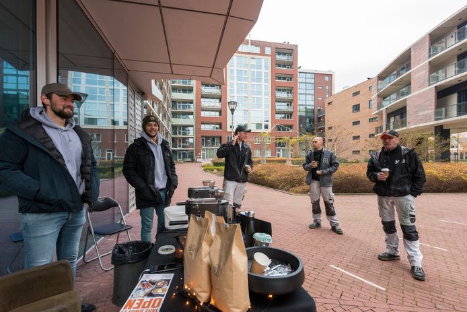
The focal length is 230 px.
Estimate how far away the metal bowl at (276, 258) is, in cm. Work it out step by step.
Endpoints: (248, 273), (304, 273)
True span ≈ 28.9 cm
Span in the image = 304 - 248 = 56 px
Depth = focal length · true span / span in the image = 230 · 28.9 / 56 = 118.7 cm
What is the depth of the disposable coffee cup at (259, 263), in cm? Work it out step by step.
Endpoints: (263, 253), (257, 274)
True span ≈ 12.5 cm
Span in the image = √((263 - 257)² + (274 - 253)²) = 22 px
Depth = focal length · true span / span in the image = 230 · 12.5 / 22 = 130.7 cm
